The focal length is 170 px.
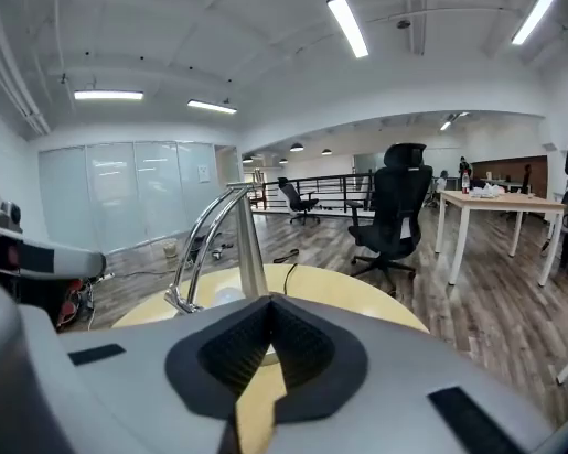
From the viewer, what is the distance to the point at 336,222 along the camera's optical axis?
11.387 feet

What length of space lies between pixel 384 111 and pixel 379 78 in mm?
709

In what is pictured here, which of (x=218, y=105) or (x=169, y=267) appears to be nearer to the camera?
(x=169, y=267)

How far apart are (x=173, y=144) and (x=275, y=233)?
3325mm

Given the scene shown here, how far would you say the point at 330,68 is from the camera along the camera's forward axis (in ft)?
8.94

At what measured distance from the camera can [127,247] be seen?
108.50 inches

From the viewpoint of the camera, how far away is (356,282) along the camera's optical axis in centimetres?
37.2

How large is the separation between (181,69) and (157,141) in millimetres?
1719

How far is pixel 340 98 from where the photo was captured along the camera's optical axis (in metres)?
2.90

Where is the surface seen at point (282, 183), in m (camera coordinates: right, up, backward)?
(-0.018, 0.967, -3.621)

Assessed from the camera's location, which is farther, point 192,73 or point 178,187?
point 178,187

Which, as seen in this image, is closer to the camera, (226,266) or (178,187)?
(226,266)

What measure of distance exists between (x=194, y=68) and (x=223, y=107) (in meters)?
1.10

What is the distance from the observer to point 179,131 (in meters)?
3.35

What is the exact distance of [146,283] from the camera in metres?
1.54

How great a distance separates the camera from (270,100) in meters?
3.77

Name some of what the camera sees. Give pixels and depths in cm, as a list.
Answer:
- lamp (250, 245): 22.6 cm

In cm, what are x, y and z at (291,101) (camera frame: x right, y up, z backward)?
(23.9, 307.3, -349.1)
